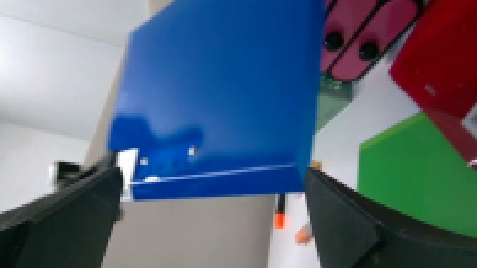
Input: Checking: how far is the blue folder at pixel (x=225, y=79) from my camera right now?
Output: Around 25.7 cm.
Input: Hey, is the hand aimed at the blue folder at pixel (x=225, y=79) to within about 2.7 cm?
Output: No.
